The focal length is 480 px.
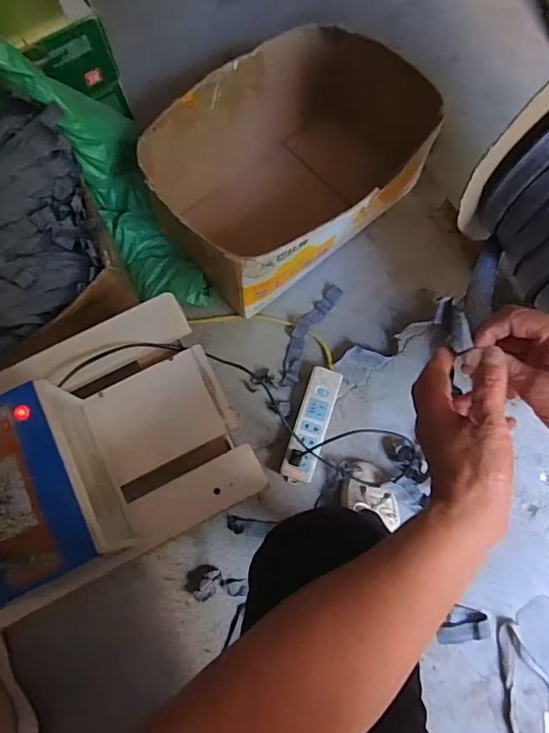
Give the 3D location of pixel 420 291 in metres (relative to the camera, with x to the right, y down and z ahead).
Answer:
(0.265, -0.136, 0.877)

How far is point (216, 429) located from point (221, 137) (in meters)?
0.590

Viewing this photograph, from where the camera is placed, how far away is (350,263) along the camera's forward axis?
91.7 centimetres

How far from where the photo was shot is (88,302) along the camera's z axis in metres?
0.684

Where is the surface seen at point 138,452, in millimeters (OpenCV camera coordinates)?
(-161, 102, 568)

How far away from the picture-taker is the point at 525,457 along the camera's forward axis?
811mm

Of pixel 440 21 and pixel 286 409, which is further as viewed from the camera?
pixel 440 21

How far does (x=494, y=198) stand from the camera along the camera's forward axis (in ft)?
1.862

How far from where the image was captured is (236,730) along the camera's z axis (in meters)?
0.249

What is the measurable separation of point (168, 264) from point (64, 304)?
0.227m

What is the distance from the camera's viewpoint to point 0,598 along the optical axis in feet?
1.399

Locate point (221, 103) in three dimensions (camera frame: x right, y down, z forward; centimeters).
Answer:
(-9.2, -45.9, 84.7)

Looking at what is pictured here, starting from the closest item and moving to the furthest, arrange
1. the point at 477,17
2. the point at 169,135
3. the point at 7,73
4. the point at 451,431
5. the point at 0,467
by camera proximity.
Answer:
the point at 451,431, the point at 0,467, the point at 7,73, the point at 169,135, the point at 477,17

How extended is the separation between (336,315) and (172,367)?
0.389m

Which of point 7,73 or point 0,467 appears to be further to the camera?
point 7,73

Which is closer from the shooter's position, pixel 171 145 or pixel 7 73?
pixel 7 73

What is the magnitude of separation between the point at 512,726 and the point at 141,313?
790 mm

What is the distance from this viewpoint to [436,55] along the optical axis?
105.3cm

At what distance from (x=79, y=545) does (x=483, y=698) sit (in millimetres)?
656

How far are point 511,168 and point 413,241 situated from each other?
0.386 metres

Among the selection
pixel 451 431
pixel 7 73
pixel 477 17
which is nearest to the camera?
pixel 451 431

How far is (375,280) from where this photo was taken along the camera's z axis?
89.8cm

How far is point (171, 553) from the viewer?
2.570 ft
